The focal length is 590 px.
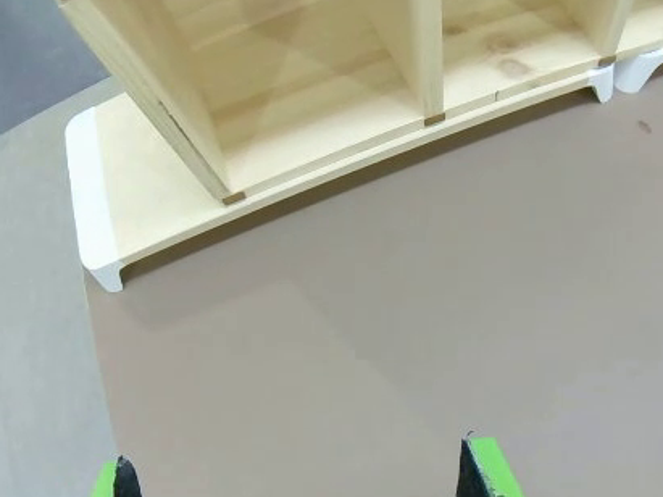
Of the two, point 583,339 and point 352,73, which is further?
point 352,73

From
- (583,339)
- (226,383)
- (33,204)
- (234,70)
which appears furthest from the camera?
(33,204)

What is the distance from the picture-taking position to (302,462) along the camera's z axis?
0.483 meters

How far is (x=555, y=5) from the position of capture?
0.523 metres

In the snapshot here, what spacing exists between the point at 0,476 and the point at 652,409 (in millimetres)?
1618

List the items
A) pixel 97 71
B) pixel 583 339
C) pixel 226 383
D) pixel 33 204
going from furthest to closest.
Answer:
pixel 97 71
pixel 33 204
pixel 226 383
pixel 583 339

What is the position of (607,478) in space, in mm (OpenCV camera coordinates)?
(235, 191, 431)

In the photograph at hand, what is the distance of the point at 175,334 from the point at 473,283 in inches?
11.21

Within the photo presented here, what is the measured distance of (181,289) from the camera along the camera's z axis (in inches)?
22.11

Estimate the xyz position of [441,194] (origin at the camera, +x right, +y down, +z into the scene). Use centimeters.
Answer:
(10.4, -5.2, 54.8)

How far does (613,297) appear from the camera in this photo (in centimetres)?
48.6

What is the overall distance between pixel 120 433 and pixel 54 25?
1.980m

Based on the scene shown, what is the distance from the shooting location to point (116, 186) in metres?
0.555

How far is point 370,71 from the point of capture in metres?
0.531

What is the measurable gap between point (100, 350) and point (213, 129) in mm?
247

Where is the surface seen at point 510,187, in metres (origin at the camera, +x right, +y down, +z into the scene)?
(0.170, -0.059, 0.539)

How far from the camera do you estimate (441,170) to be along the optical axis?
0.556 metres

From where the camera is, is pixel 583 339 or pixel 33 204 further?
pixel 33 204

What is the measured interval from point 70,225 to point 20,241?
193 millimetres

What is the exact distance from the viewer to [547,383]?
1.543 ft

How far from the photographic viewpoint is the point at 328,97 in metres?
0.526

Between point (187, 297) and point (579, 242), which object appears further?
point (187, 297)

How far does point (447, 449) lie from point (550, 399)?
99 mm
